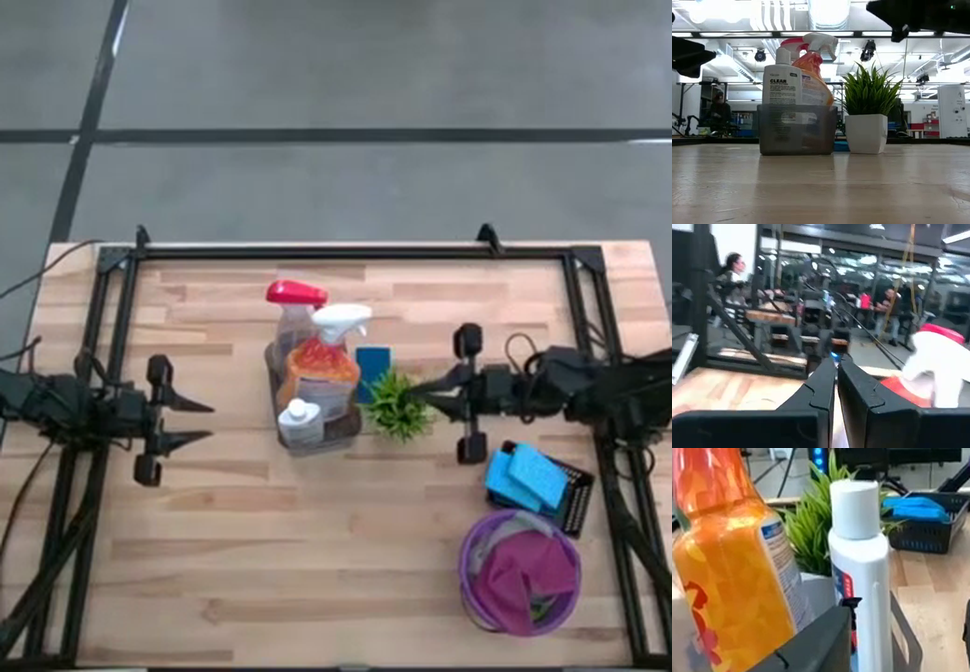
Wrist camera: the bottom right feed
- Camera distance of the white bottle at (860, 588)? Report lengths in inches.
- about 8.3 in
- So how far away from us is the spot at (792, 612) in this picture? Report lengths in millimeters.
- about 246 mm
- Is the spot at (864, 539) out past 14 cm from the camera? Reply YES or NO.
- YES
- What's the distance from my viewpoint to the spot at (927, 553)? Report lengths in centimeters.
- about 55.8 cm
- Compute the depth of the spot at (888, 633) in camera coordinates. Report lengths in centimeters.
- about 22.3 cm
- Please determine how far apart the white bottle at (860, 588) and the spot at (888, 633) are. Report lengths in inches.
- about 1.4 in
